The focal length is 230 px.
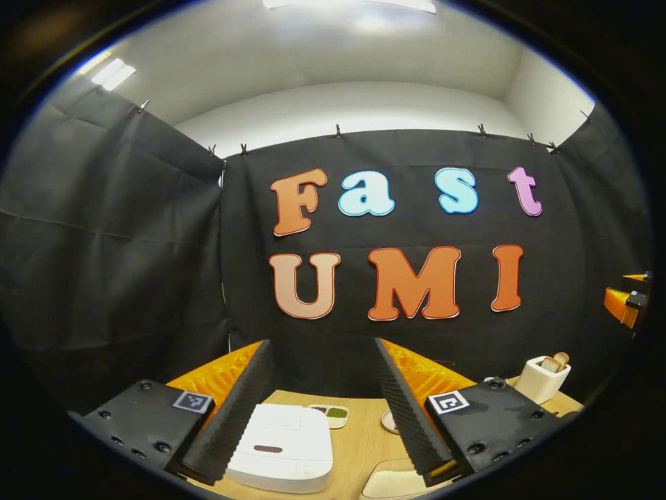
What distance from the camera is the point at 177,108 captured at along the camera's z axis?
1.486 m

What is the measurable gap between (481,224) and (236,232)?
3.698 feet

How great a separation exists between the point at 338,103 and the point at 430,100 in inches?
34.83

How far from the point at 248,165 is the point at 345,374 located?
1307mm

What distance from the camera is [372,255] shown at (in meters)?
0.849

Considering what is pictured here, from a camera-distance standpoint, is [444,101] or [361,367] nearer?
[361,367]

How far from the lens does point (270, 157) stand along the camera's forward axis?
3.595 ft

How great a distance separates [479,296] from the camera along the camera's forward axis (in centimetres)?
69.9

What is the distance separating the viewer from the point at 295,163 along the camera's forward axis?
1.048 meters

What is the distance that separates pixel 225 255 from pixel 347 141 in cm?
91.6

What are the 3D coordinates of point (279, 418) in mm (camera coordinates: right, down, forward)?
(-129, 496, 405)

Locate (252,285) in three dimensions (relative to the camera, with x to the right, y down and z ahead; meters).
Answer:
(-0.393, 0.194, 1.018)

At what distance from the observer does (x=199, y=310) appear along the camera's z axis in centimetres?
83.3

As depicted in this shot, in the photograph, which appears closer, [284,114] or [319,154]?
[319,154]

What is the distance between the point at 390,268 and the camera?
0.820 metres

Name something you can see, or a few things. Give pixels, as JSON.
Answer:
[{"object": "desk", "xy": [356, 444]}, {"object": "dark slot-like button", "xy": [267, 448]}]

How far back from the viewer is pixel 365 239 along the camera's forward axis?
2.876ft

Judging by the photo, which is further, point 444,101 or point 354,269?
point 444,101
